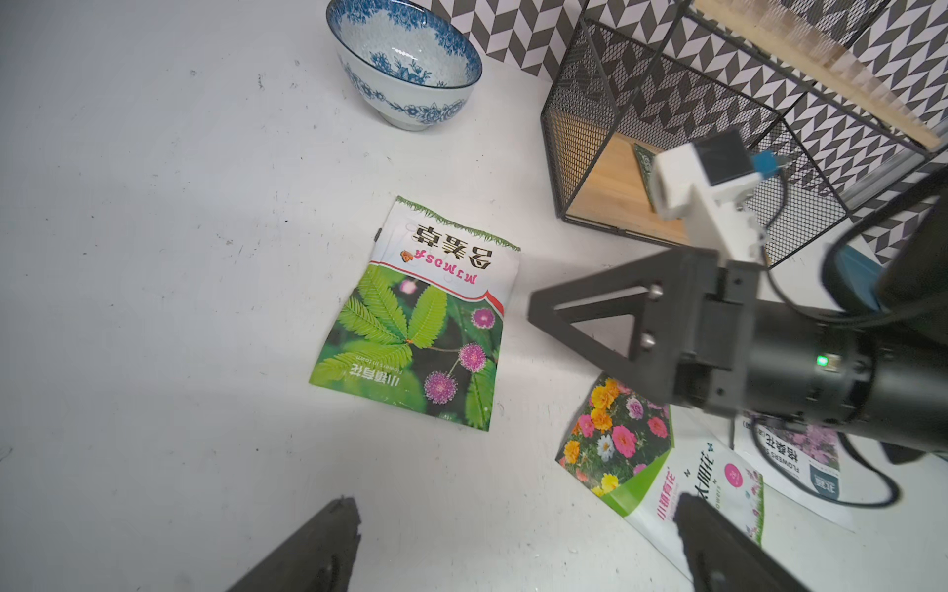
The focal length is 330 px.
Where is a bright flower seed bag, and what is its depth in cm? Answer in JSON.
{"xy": [410, 352], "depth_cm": 21.0}
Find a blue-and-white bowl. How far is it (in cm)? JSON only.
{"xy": [410, 60], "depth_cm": 31.2}
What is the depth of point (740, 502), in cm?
24.5
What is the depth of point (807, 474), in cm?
28.2
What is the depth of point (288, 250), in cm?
21.3
